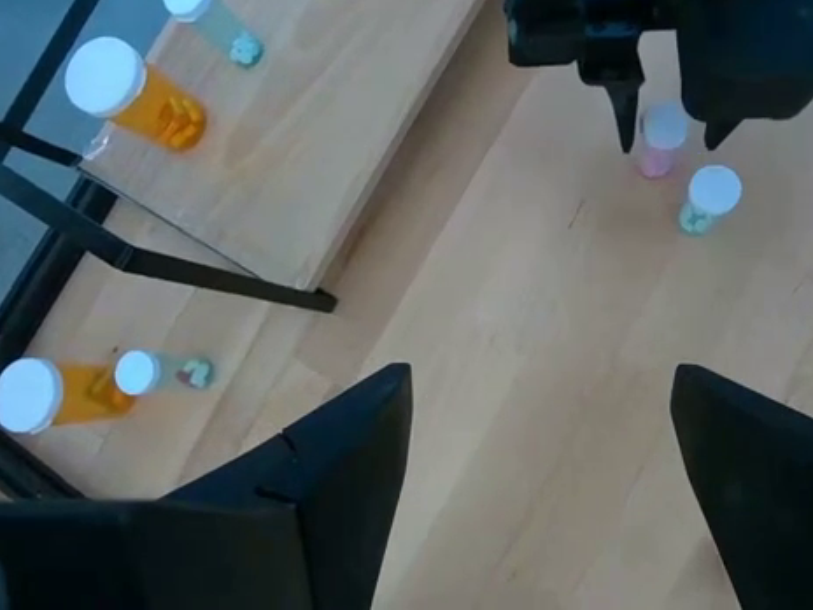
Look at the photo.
Pointing the fingers straight at the pink bottle calls for a shift of 85 millimeters right and 40 millimeters up.
The axial distance from the jaws to the white cap seen at column 30, row 381 is 209 millimeters.
To center on the white cap seen at column 30, row 381, the arm must translate left.
The forward offset of the pink bottle from the gripper's fingertips along the gripper's axis is 224 millimeters.
